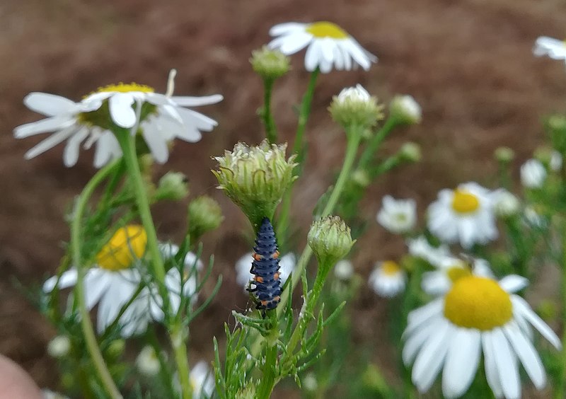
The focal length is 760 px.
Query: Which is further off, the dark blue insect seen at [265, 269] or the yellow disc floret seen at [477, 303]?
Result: Of the dark blue insect seen at [265, 269] and the yellow disc floret seen at [477, 303], the more remote from the camera is the yellow disc floret.
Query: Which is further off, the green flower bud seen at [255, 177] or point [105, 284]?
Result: Of the green flower bud seen at [255, 177] and point [105, 284], the more remote from the camera is point [105, 284].
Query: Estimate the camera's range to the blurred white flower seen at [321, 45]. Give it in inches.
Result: Looking through the camera, the blurred white flower seen at [321, 45] is about 6.2 inches away.
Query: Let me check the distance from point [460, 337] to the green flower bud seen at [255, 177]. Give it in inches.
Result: Point [460, 337] and the green flower bud seen at [255, 177] sit about 2.9 inches from each other.
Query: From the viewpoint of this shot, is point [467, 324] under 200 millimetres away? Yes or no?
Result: yes
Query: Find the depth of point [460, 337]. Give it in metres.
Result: The distance between the lens and point [460, 337] is 0.146 metres.
